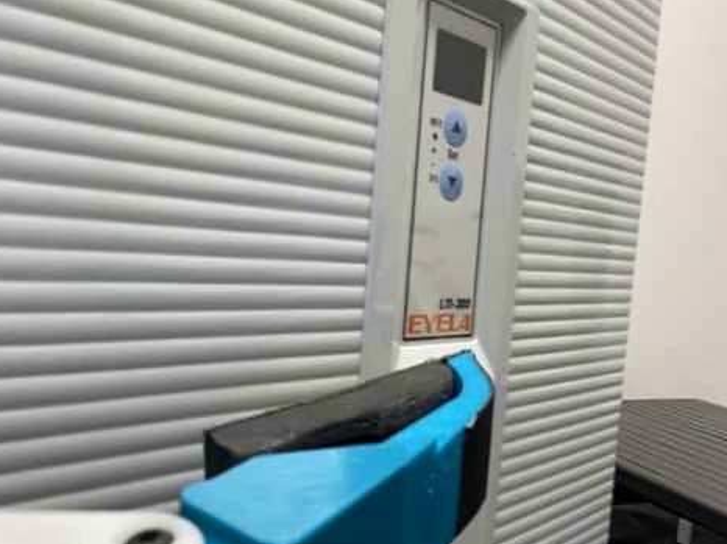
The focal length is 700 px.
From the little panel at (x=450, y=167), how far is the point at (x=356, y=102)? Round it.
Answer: 5 centimetres
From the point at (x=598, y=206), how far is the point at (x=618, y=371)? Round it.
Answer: 8 centimetres
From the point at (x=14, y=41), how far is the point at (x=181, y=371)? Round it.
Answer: 8 centimetres
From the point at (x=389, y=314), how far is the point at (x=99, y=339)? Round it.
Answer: 9 centimetres
